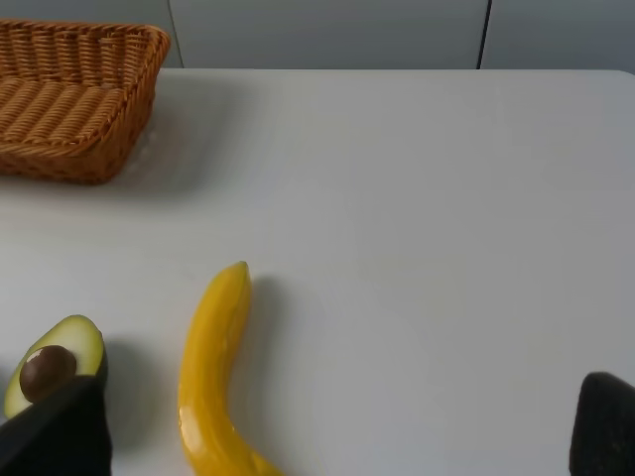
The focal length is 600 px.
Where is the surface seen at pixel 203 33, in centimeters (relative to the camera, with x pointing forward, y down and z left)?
(86.7, -29.4, 16.5)

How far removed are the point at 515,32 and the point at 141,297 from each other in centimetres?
63.0

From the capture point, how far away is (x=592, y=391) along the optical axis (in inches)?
4.21

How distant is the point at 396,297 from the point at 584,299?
0.458 feet

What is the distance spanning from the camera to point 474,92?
642 millimetres

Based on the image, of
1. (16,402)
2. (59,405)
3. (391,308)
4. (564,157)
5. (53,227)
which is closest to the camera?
(59,405)

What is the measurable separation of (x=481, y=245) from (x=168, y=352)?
259 millimetres

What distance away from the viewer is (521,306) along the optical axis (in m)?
0.451

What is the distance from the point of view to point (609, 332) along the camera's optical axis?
1.425ft

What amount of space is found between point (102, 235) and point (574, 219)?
39.5cm

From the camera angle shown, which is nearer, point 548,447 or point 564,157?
point 548,447

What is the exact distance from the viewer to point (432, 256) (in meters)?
0.486

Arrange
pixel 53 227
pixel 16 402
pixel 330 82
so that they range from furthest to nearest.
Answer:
pixel 330 82
pixel 53 227
pixel 16 402

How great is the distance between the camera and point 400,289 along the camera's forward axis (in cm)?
46.4

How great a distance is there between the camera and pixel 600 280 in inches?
18.38

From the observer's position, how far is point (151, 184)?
54.9 cm

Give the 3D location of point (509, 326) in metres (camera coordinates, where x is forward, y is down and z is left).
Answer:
(0.439, 0.063, -0.137)

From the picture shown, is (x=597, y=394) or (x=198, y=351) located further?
(x=198, y=351)

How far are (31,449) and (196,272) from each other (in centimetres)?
39.4

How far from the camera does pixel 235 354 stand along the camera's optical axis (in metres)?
0.420

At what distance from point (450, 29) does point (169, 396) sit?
0.644 meters

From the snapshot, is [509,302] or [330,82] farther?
[330,82]

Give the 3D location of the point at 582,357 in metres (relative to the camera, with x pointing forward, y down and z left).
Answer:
(0.421, 0.081, -0.181)
